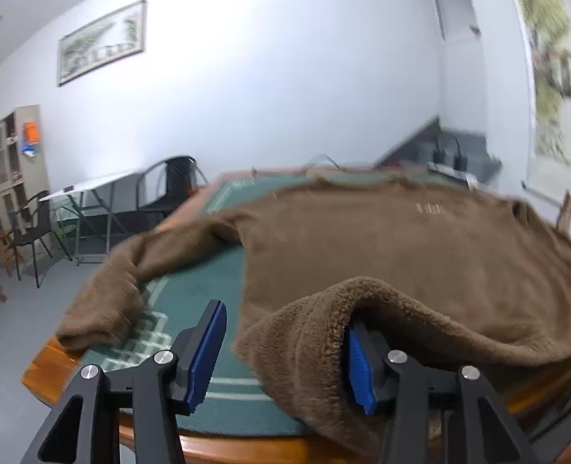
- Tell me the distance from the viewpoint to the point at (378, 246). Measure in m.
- 0.333m
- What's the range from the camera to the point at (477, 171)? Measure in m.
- 1.401m
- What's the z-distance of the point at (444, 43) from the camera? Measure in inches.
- 65.4in
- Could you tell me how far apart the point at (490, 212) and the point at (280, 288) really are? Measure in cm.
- 46.4cm
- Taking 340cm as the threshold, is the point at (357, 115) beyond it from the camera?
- nope
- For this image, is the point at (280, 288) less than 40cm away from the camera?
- yep
